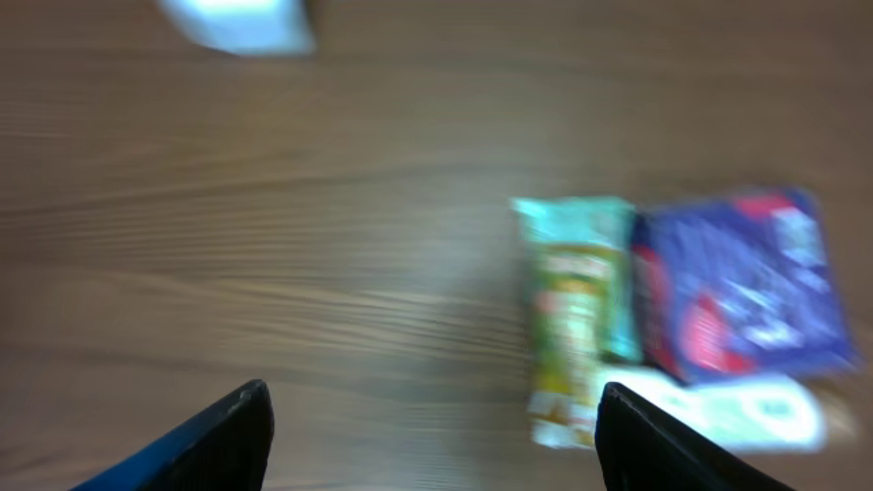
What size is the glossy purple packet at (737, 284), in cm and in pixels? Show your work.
Actual span ≈ 12.1 cm
Edges: (723, 199), (753, 373)
Apparent span = √((753 − 723)² + (373 − 199)²) = 177 px
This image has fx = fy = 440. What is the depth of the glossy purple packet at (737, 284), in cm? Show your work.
Distance = focal length × actual span / apparent span = 440 × 12.1 / 177 = 30.1 cm
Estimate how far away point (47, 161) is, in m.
0.416
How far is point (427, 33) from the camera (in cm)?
39.9
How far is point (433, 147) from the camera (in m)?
0.390
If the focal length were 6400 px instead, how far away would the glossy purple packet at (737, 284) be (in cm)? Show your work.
Distance = focal length × actual span / apparent span = 6400 × 12.1 / 177 = 437.5 cm
